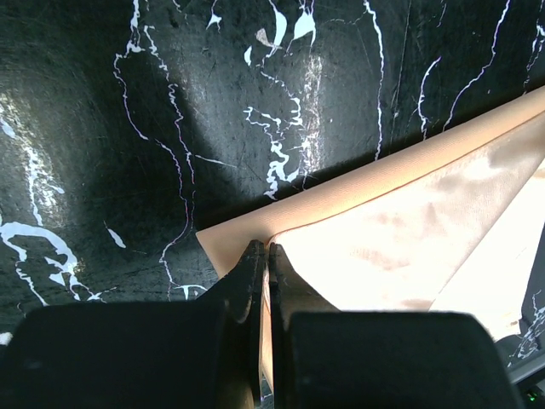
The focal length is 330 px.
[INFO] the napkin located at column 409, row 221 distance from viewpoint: 186 mm
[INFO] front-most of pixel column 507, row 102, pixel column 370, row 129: pixel column 370, row 129
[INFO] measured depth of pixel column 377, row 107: 151 mm
